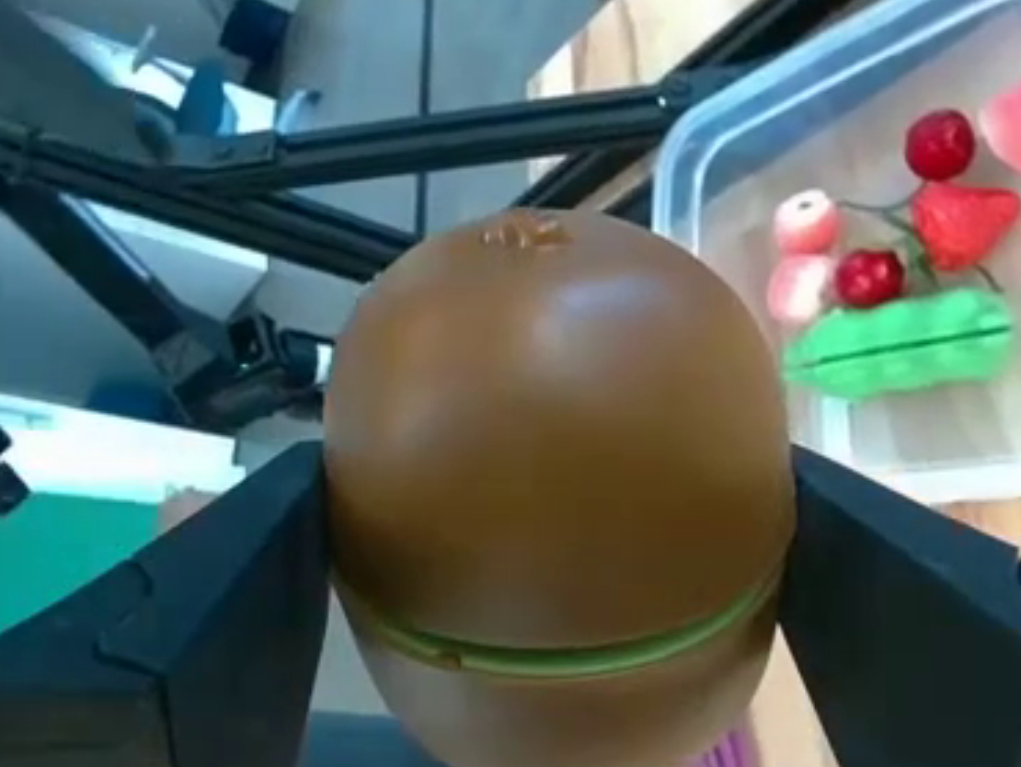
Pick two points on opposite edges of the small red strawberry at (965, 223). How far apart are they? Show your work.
Real size: about 2.7 cm
Edge pixels: (965, 188), (965, 266)
Size in pixels = 266 - 188 = 78 px
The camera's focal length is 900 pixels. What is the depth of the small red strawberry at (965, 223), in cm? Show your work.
Depth = focal length * real size / size in pixels = 900 * 2.7 / 78 = 31.2 cm
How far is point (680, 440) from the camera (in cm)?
7.9
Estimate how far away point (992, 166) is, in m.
0.326
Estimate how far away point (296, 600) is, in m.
0.083
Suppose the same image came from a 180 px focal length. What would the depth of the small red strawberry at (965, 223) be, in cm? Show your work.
Depth = focal length * real size / size in pixels = 180 * 2.7 / 78 = 6.2 cm
